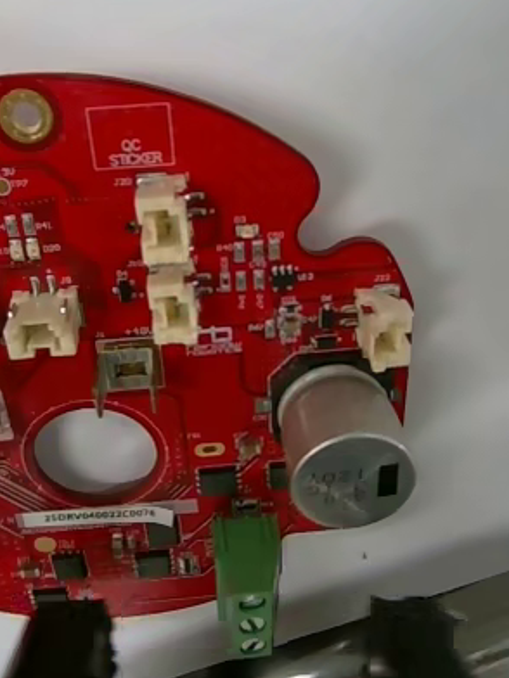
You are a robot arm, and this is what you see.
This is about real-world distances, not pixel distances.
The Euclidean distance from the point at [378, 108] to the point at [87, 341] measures 5.0 cm.
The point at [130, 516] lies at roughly 10.7 cm from the camera.
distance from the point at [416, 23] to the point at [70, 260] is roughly 5.5 cm
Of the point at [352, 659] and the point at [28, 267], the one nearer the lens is the point at [28, 267].
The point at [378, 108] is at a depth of 9.1 cm.
